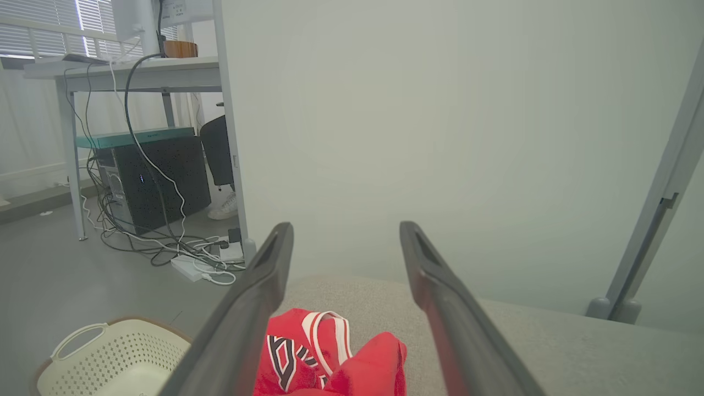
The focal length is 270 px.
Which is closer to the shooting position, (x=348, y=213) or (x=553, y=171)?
(x=553, y=171)

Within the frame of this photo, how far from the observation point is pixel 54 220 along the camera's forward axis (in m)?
1.634

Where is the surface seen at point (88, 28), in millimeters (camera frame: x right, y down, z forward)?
(-2093, -1453, 1989)

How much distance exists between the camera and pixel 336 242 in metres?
0.785

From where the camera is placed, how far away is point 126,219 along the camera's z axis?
4.643 ft

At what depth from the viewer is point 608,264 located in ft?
1.947

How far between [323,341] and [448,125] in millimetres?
513

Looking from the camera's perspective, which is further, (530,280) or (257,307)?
(530,280)

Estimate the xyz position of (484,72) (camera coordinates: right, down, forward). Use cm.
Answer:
(27.0, -28.4, 54.3)

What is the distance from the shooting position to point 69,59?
0.975 meters

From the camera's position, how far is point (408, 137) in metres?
0.629

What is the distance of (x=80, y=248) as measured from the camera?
51.43 inches

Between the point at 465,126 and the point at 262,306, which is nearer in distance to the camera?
the point at 262,306

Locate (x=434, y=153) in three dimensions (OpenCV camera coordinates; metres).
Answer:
(0.191, -0.134, 0.624)

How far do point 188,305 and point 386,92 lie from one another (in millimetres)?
962

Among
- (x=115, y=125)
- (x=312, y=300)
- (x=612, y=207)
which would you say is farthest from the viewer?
(x=115, y=125)

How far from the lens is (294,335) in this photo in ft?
0.874

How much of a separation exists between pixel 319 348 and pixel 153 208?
1.648 metres

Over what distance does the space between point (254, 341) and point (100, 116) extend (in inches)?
115.00

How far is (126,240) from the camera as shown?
1.393 metres

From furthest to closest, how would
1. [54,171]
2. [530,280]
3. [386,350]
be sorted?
[54,171] > [530,280] > [386,350]

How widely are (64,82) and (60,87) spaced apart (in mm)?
34

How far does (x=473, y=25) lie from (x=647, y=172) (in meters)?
0.459
